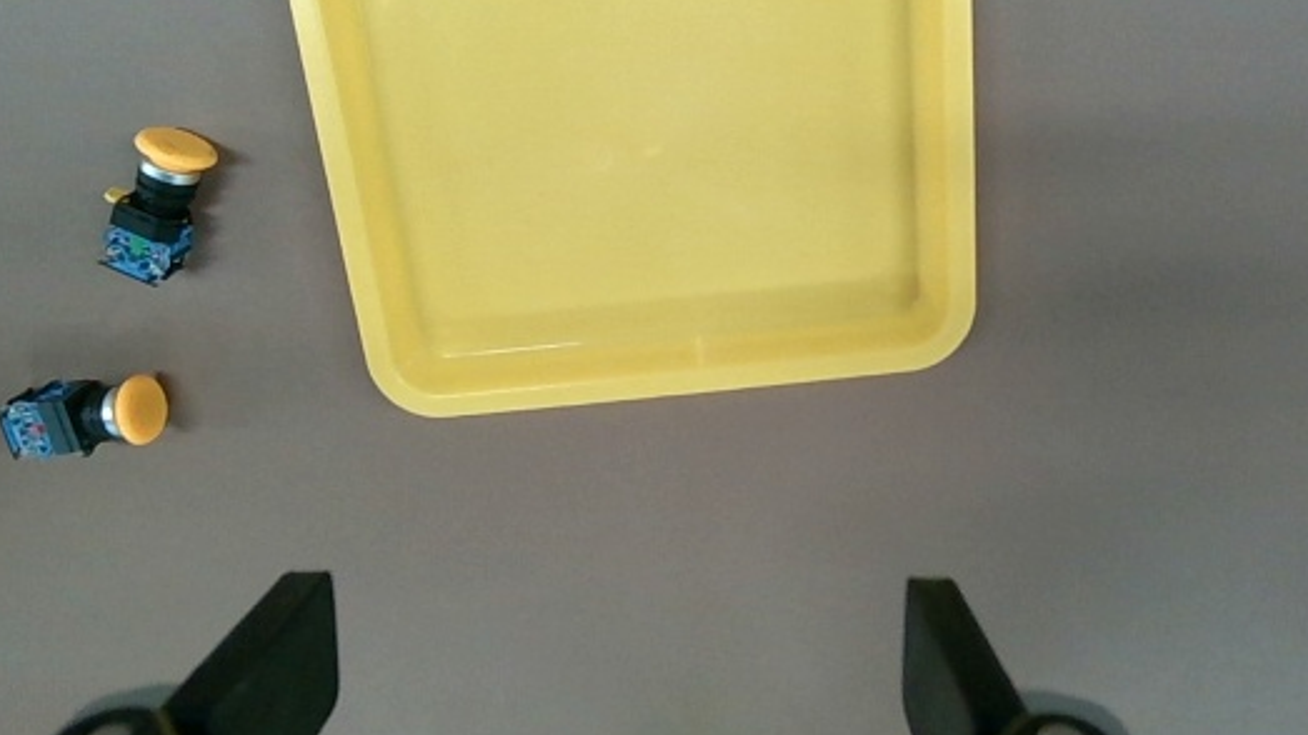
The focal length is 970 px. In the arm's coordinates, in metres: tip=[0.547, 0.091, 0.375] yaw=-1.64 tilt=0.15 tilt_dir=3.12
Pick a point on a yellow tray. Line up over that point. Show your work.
Yellow tray: at (648, 133)
Spot straight below the gripper: (663, 177)
Offset right in the picture ≈ -0.007 m
Offset up in the picture ≈ 0.024 m
Picture right, in the arm's axes = (cos(yaw), sin(yaw)) = (cos(-1.64), sin(-1.64)) = (-0.069, -0.998)
Picture up, in the arm's axes = (-sin(yaw), cos(yaw)) = (0.998, -0.069)
Move = offset right · picture right + offset up · picture up = -0.007 · (-0.069, -0.998) + 0.024 · (0.998, -0.069) = (0.024, 0.005) m
Goal = tip + move = (0.547, 0.091) + (0.024, 0.005) = (0.571, 0.096) m
Distance to move = √(0.024² + 0.005²) = 0.025 m
Lined up to begin with (within 0.02 m)? 0.025 ≥ 0.02, so no
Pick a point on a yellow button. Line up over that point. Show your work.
Yellow button: at (176, 151)
Spot straight below the gripper: (663, 177)
Offset right in the picture ≈ -0.250 m
Offset up in the picture ≈ 0.023 m
Picture right, in the arm's axes = (cos(yaw), sin(yaw)) = (cos(-1.64), sin(-1.64)) = (-0.069, -0.998)
Picture up, in the arm's axes = (-sin(yaw), cos(yaw)) = (0.998, -0.069)
Move = offset right · picture right + offset up · picture up = -0.250 · (-0.069, -0.998) + 0.023 · (0.998, -0.069) = (0.040, 0.248) m
Goal = tip + move = (0.547, 0.091) + (0.040, 0.248) = (0.587, 0.339) m
Distance to move = √(0.040² + 0.248²) = 0.251 m
Lined up to begin with (within 0.02 m)? 0.251 ≥ 0.02, so no
